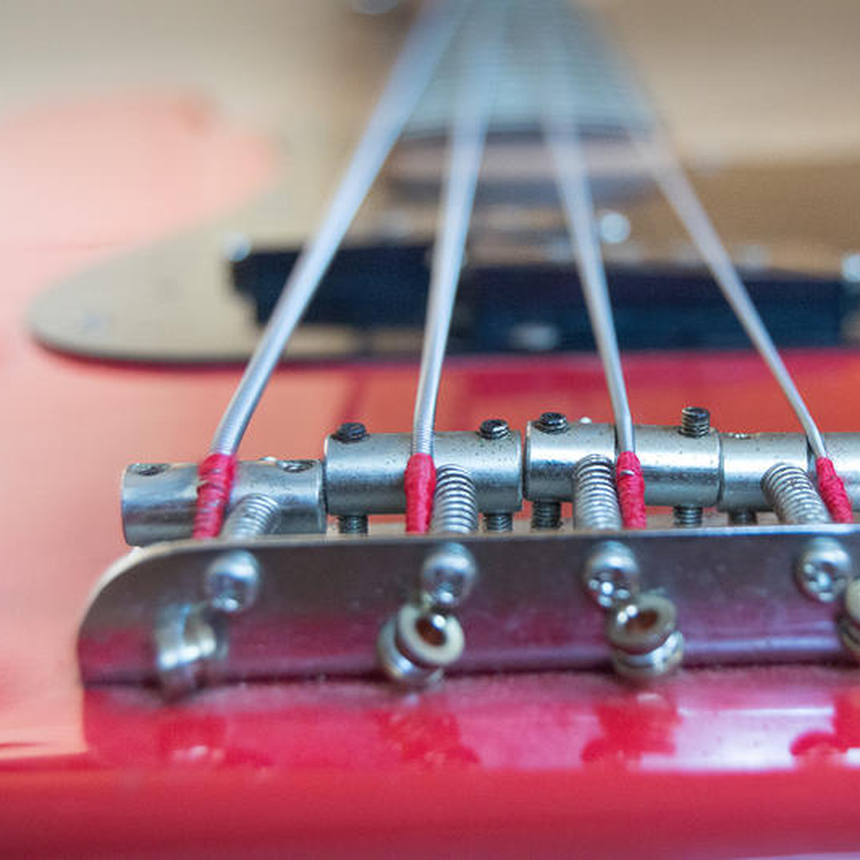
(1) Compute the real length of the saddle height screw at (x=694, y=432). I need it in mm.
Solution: 12 mm or so.
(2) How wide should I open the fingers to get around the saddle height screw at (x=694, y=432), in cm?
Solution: Around 0.3 cm, I'd say.
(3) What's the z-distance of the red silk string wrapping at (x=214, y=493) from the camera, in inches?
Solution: That's 5.9 in.
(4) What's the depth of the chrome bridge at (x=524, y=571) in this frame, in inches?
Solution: Close to 5.5 in.
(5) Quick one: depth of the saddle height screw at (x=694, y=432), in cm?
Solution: 15.7 cm or so.
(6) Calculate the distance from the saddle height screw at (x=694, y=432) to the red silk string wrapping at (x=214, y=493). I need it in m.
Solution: I get 0.048 m.
